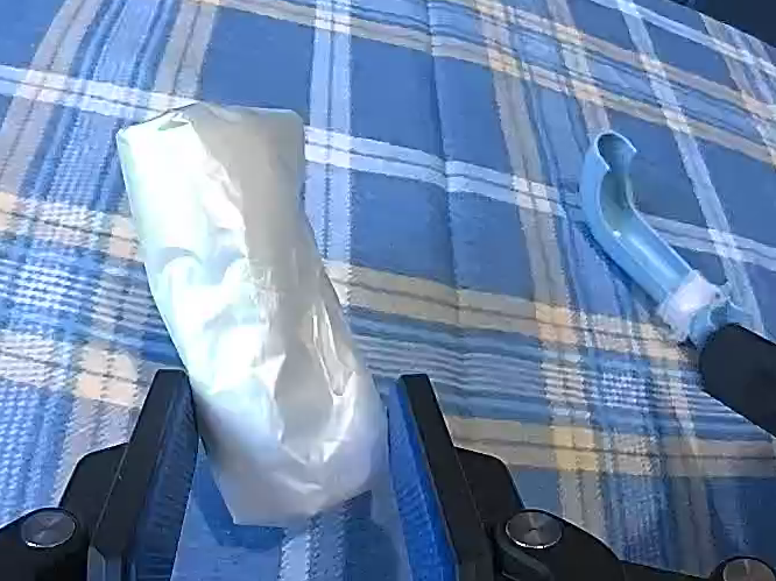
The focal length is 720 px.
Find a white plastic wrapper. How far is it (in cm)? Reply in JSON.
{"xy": [291, 420], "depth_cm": 11.2}
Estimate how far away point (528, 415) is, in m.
0.169
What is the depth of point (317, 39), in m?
0.245
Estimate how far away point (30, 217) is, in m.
0.170
